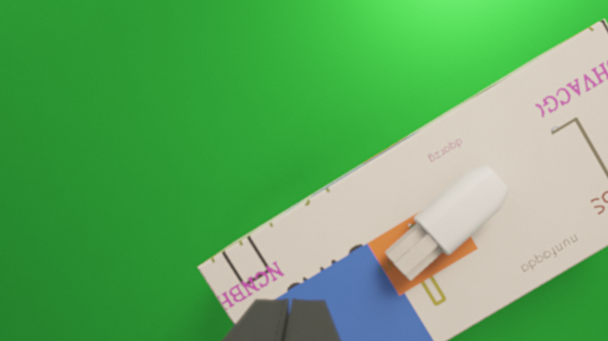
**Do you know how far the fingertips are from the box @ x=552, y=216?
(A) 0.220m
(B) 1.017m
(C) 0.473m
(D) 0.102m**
D

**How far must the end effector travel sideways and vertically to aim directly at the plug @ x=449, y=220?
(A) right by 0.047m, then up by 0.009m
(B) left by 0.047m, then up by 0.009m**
A

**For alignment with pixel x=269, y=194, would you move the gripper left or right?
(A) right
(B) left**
B

